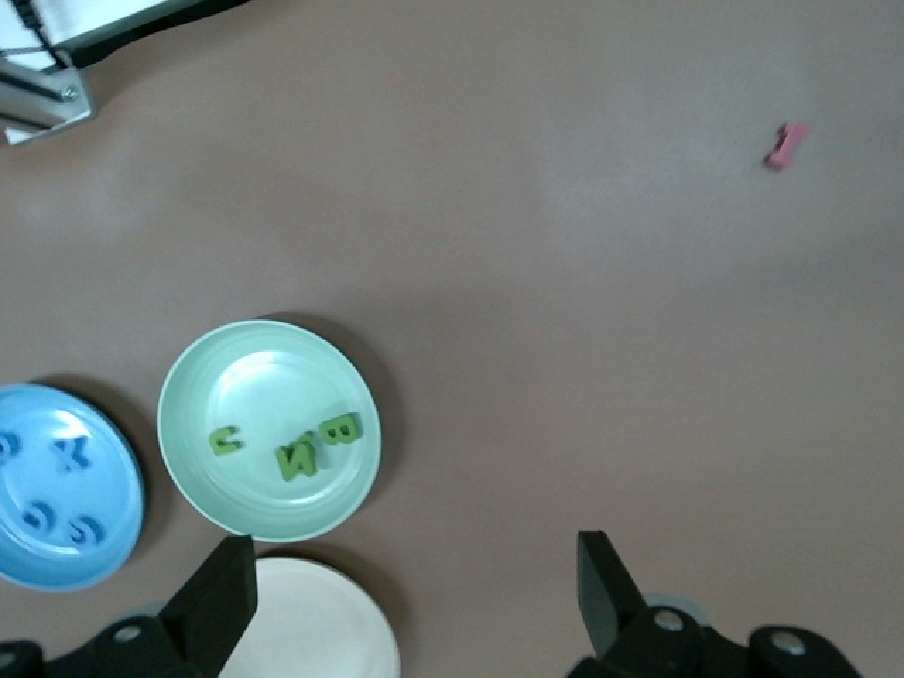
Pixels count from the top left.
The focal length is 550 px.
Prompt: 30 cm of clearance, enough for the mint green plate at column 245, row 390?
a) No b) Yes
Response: b) Yes

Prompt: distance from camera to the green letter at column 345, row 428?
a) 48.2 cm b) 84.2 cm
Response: a) 48.2 cm

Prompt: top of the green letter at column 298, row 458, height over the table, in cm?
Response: 2.1 cm

